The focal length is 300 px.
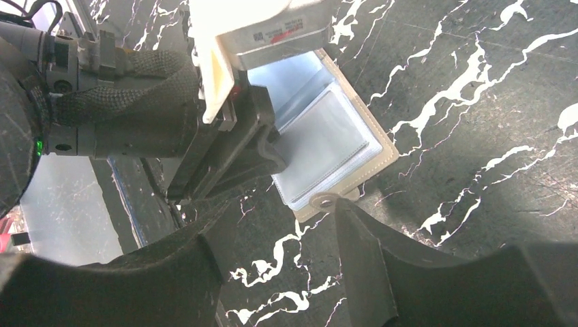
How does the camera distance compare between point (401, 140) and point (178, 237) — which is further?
point (401, 140)

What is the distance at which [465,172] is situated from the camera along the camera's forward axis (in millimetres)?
191

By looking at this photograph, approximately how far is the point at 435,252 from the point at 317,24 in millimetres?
85

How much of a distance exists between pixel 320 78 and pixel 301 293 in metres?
0.187

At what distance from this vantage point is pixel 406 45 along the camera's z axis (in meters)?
0.210

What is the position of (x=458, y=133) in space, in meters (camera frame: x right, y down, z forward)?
(0.111, -0.022, 0.193)

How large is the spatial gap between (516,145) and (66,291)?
218mm

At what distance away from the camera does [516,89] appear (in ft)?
0.575

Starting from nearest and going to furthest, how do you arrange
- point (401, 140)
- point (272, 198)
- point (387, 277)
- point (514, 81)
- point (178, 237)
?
point (387, 277), point (178, 237), point (514, 81), point (401, 140), point (272, 198)

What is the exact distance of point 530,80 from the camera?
17.2 centimetres

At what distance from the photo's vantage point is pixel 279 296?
0.279m

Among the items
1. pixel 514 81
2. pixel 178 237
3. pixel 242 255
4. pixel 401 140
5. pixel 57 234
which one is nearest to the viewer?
pixel 178 237

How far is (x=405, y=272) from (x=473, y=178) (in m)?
0.160

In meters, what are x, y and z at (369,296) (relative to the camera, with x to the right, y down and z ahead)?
(0.024, 0.039, 0.089)

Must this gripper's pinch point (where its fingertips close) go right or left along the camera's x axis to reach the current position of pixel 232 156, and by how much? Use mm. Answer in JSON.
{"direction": "left", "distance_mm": 28}

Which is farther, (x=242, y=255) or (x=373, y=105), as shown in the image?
(x=242, y=255)

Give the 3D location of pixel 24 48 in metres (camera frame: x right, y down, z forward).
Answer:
(-0.103, -0.046, 0.113)

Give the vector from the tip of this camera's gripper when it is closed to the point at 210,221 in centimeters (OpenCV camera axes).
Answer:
(-2.7, 0.1, -4.1)

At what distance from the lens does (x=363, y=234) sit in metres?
0.094

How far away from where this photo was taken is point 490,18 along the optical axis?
18.2cm

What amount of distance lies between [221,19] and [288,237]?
207 mm

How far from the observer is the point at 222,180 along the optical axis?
20.9cm

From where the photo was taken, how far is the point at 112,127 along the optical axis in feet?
0.448

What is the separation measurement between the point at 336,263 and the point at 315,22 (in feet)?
0.639

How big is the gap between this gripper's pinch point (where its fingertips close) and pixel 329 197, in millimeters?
93

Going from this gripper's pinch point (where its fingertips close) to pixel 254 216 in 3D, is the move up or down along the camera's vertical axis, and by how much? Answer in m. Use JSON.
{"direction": "down", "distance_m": 0.030}

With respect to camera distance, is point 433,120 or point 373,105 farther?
point 373,105
